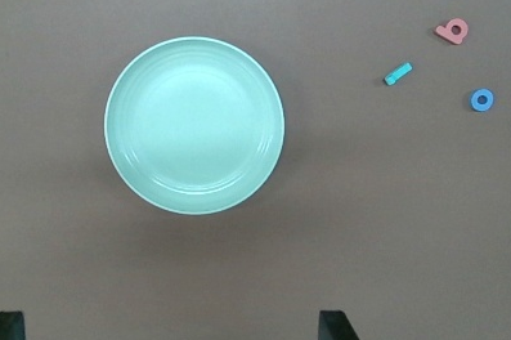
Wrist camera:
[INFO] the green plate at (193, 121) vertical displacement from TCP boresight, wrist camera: up: 4.1 centimeters
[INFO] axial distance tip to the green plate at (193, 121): 40.5 centimeters
